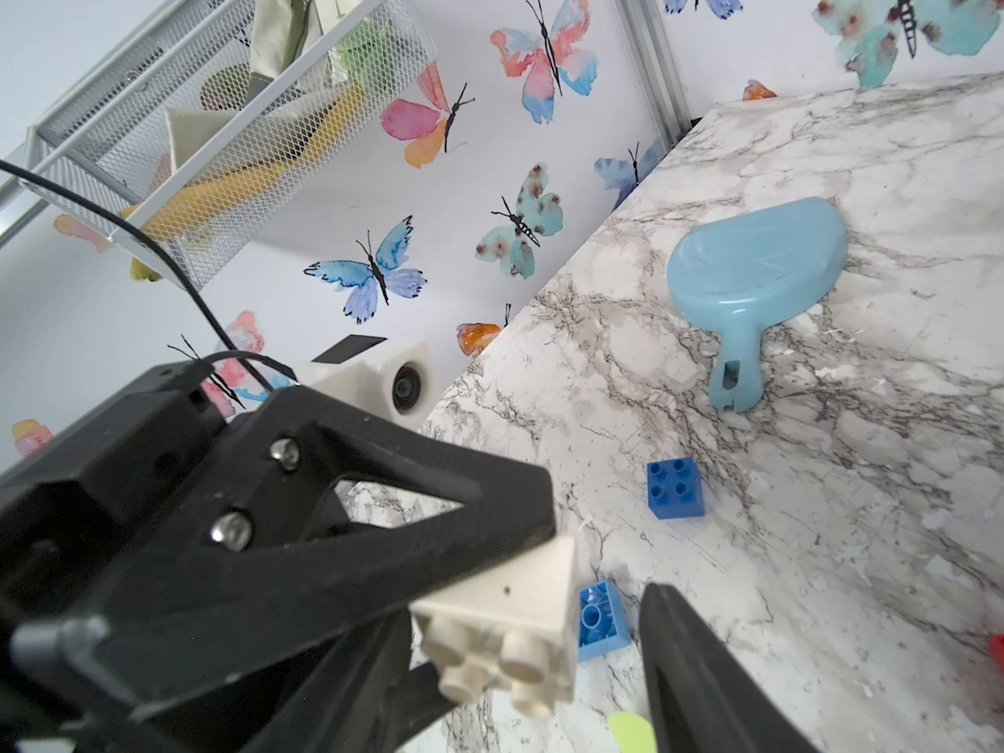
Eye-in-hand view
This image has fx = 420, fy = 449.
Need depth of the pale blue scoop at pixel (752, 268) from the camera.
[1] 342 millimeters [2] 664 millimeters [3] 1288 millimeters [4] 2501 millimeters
1
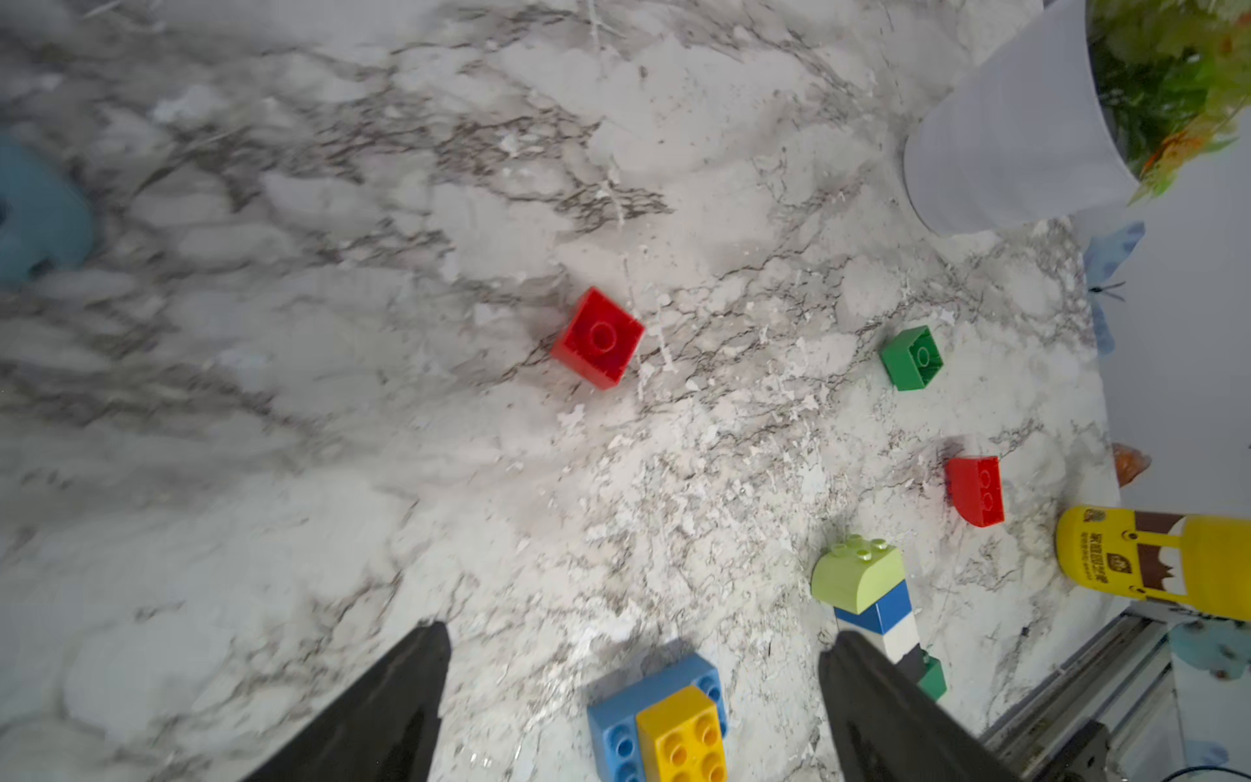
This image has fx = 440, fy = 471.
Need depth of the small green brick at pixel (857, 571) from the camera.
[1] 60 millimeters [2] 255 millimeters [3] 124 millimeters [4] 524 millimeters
2
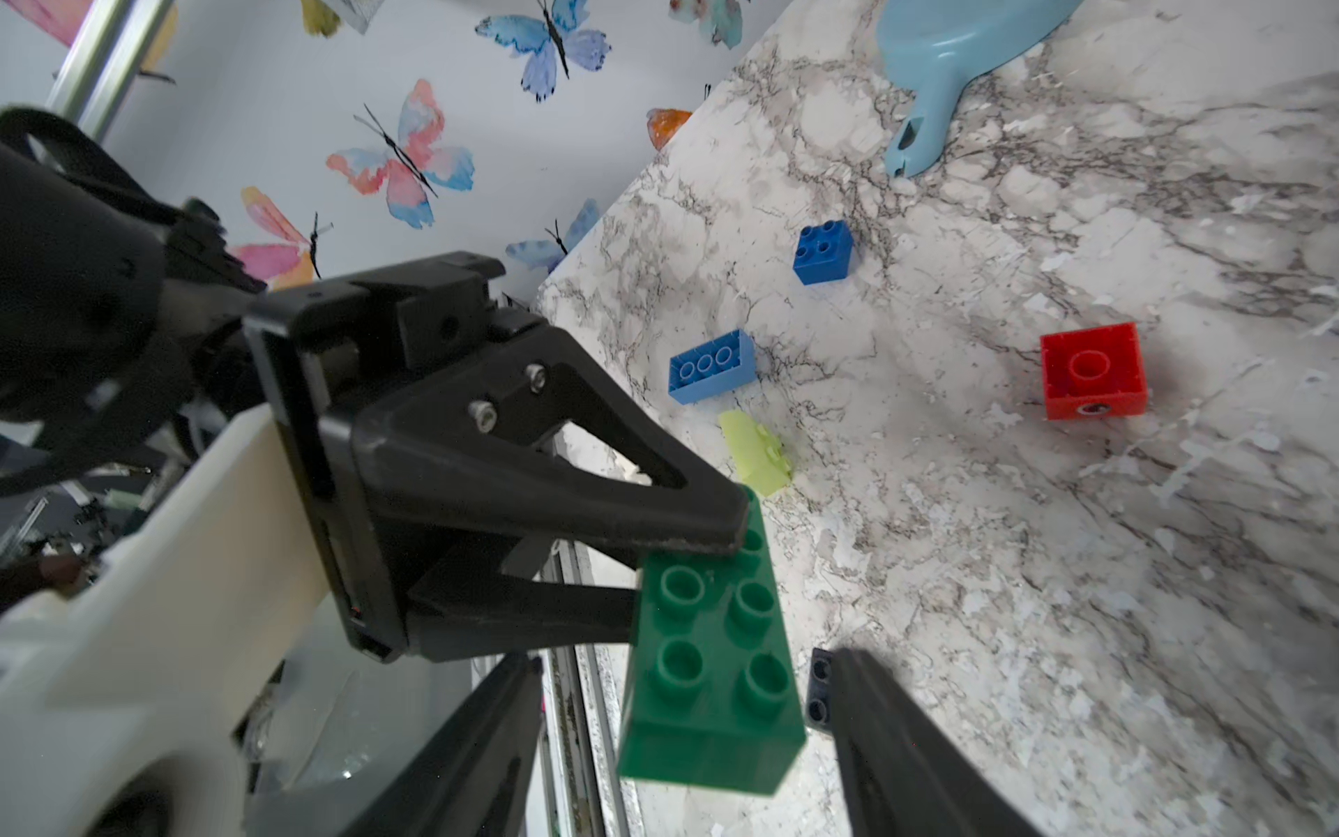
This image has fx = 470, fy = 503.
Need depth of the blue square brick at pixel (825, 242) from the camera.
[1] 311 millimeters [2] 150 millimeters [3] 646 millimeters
1
